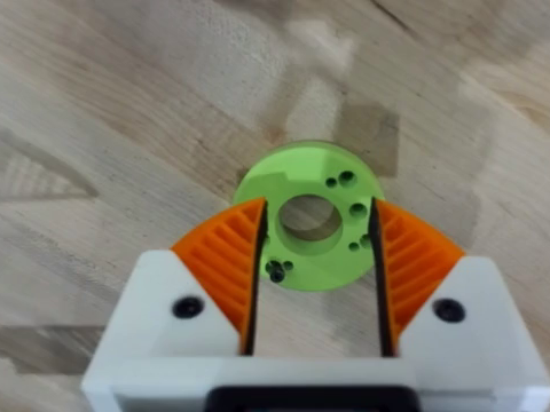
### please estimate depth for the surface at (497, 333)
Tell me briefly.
About 0.106 m.

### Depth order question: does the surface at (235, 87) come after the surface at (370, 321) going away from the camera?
no

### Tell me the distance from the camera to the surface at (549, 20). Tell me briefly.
Somewhere near 0.202 m.

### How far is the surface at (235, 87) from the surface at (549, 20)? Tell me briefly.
roughly 0.167 m

